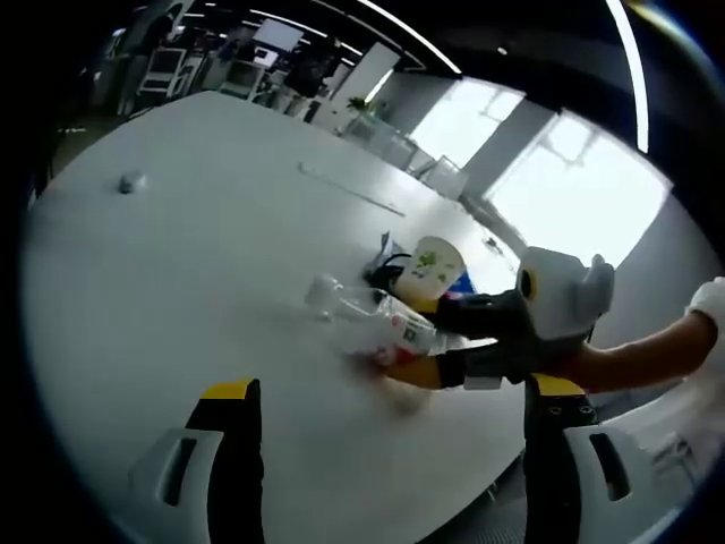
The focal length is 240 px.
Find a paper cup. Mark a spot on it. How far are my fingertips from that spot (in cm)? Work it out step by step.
Where the fingertips would meet: pixel (382, 372), depth: about 12.4 cm
Paper cup: pixel (436, 265), depth: about 28.8 cm
Ahead = object depth - fingertip depth = 28.8 - 12.4 = 16.4 cm
Right of the fingertips: about 6.3 cm
Down from the fingertips: about -6.8 cm
Total distance = sqrt(ahead^2 + right^2 + down^2) = sqrt(16.4^2 + 6.3^2 + (-6.8)^2) = 18.8 cm
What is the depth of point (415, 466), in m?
0.16
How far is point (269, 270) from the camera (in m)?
0.22
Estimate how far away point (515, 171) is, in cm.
244.0
